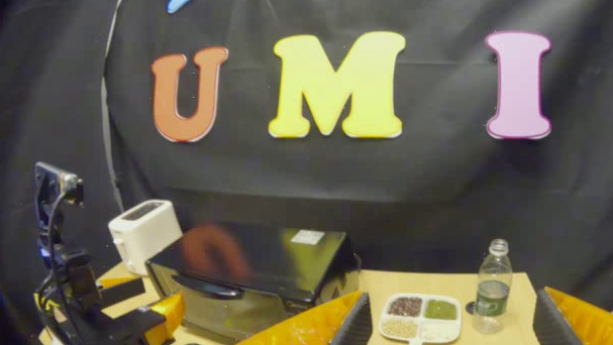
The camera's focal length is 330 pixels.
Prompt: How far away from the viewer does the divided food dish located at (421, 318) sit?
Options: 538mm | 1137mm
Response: 538mm

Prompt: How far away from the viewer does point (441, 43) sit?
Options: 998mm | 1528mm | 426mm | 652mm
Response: 652mm

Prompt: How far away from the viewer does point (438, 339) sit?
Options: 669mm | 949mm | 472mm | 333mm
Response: 472mm

